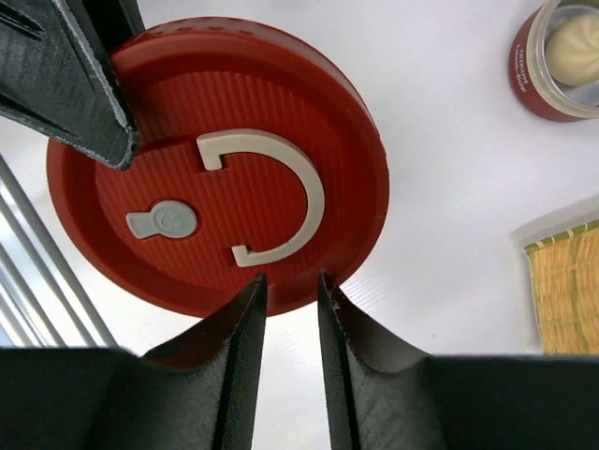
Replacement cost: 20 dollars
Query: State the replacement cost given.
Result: The replacement cost is 20 dollars.
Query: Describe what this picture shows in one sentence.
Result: A dark gripper is at a round red object with a pale curved shape and a small grey piece on its ribbed face, with other items nearby on a white surface.
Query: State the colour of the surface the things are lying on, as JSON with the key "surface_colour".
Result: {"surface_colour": "white"}
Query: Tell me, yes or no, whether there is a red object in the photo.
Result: Yes, there is.
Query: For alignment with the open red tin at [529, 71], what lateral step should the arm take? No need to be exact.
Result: Right: 206 millimeters.
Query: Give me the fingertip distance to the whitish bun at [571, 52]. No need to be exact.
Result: 340 millimeters.
